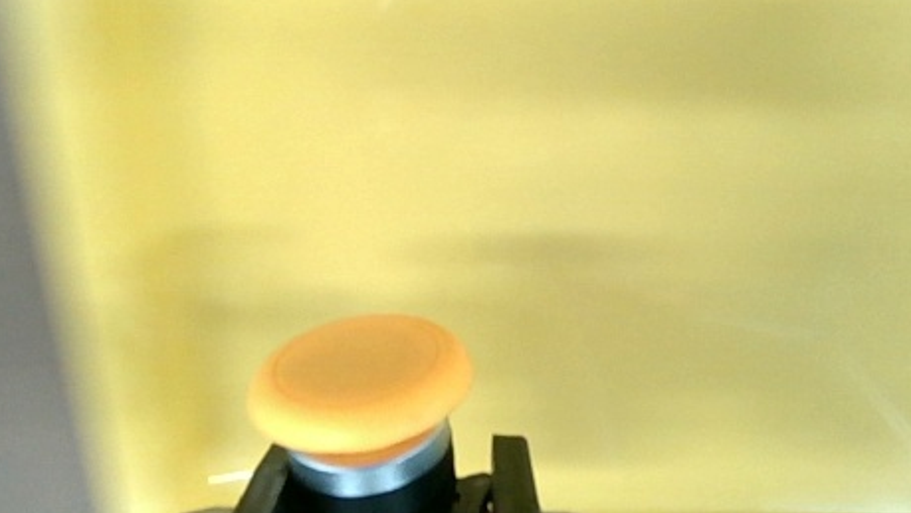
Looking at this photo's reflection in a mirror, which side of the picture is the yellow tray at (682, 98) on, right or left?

Left.

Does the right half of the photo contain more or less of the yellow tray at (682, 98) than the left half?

More.

